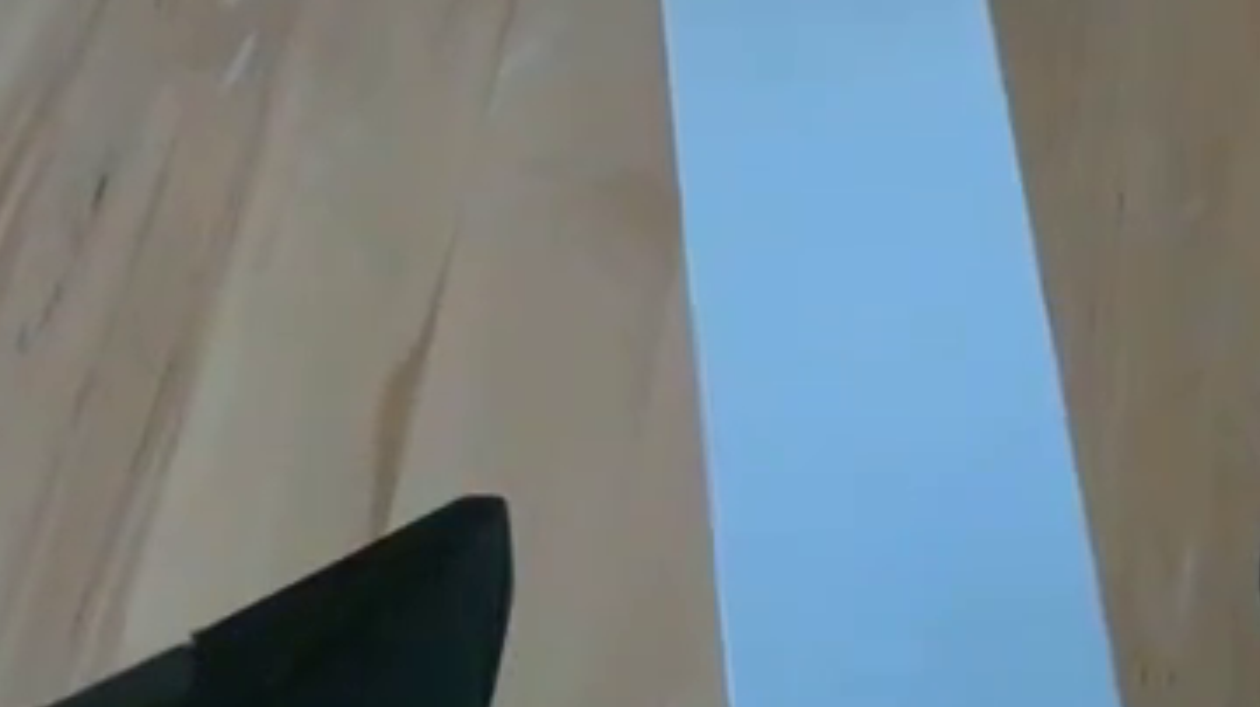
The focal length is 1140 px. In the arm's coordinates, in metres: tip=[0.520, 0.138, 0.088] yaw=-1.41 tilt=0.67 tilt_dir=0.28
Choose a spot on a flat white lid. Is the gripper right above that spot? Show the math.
Flat white lid: at (883, 446)
Where the gripper would land: (908, 609)
Gap right in the image ~ -0.004 m
Gap up in the image ~ 0.022 m
Image right, in the arm's axes = (cos(yaw), sin(yaw)) = (cos(-1.41), sin(-1.41)) = (0.160, -0.987)
Image up, in the arm's axes = (-sin(yaw), cos(yaw)) = (0.987, 0.160)
Move = gap right * image right + gap up * image up = -0.004 * (0.160, -0.987) + 0.022 * (0.987, 0.160) = (0.021, 0.007) m
Goal = tip + move = (0.520, 0.138) + (0.021, 0.007) = (0.541, 0.145) m
Length of the move = sqrt(0.021**2 + 0.007**2) = 0.022 m
Lined up (within 0.02 m)? 0.022 >= 0.02, so no
